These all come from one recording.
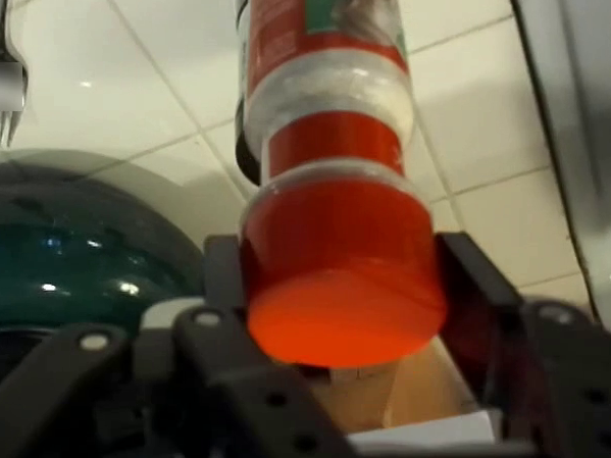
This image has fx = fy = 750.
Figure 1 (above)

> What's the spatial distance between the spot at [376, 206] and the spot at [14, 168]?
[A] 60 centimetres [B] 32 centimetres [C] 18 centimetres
[B]
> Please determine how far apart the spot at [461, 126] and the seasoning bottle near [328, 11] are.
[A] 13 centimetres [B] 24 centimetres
[B]
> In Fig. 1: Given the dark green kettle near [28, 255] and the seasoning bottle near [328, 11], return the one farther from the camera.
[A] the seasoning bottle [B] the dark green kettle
[B]
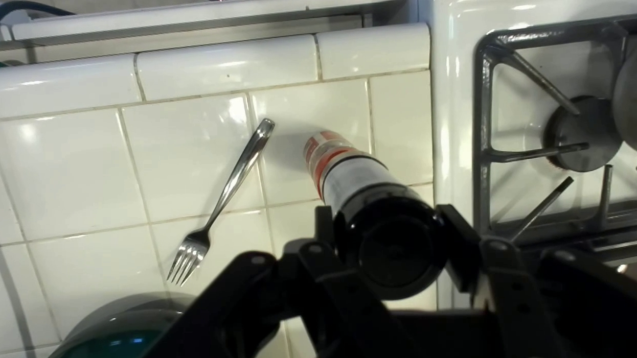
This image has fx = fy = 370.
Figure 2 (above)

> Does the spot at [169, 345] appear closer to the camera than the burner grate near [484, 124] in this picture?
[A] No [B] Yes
[B]
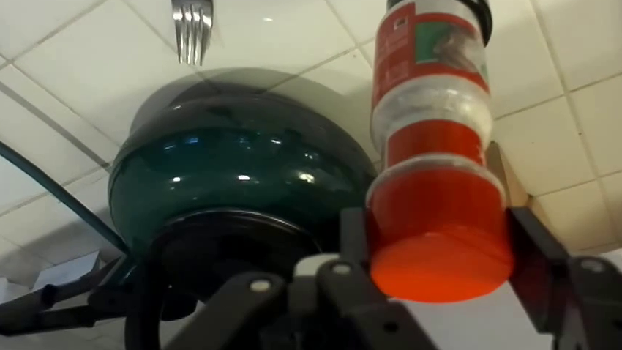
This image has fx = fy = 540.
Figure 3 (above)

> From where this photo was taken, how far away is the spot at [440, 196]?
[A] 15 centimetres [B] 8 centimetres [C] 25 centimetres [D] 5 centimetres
[A]
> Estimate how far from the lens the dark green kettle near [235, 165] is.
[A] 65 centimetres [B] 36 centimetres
[B]
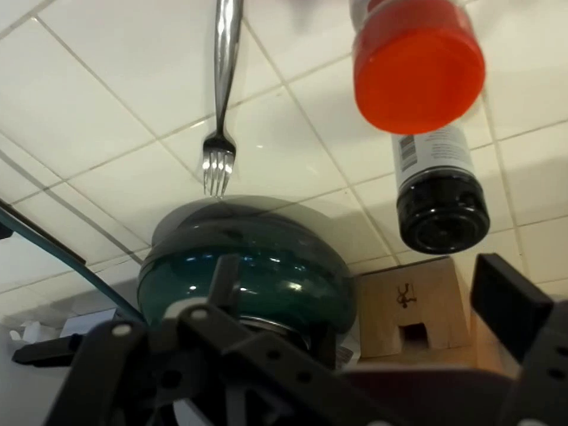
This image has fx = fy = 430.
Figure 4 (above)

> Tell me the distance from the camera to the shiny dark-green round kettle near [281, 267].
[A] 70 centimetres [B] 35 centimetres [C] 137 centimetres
[B]
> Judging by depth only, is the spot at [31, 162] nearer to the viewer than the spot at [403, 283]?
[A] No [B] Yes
[B]
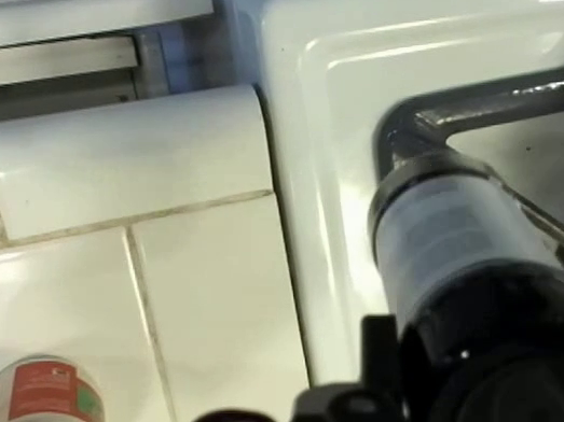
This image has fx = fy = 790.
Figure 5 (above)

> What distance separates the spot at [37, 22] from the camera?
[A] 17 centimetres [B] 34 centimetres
[B]
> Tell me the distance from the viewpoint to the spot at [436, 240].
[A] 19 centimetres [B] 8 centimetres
[A]
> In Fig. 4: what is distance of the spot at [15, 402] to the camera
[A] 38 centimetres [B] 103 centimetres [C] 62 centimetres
[C]
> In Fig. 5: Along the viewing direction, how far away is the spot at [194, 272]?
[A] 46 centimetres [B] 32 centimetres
[B]
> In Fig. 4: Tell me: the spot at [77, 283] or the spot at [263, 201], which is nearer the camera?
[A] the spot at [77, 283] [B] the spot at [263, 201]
[B]
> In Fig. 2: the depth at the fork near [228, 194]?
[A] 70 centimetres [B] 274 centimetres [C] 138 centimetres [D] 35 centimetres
[D]
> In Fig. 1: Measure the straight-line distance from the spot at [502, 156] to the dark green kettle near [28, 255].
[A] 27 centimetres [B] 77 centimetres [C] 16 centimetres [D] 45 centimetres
[A]
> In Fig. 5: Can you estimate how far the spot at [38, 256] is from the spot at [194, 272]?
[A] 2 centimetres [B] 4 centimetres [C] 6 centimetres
[C]
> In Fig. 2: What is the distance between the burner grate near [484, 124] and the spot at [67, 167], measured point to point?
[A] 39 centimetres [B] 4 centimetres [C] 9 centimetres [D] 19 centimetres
[A]
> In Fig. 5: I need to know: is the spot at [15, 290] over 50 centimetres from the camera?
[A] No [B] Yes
[A]
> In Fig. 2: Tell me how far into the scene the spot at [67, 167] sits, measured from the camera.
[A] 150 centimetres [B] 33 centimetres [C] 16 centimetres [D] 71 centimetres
[B]
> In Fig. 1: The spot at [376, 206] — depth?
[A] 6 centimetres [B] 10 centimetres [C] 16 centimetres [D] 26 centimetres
[C]
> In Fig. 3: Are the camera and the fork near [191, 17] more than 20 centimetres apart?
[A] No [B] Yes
[B]
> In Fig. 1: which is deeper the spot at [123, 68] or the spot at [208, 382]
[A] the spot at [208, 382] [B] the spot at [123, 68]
[B]
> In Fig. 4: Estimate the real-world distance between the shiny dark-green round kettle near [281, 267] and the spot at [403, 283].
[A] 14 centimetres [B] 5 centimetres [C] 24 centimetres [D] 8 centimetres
[A]
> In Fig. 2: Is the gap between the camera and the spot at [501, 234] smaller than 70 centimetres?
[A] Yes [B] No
[A]
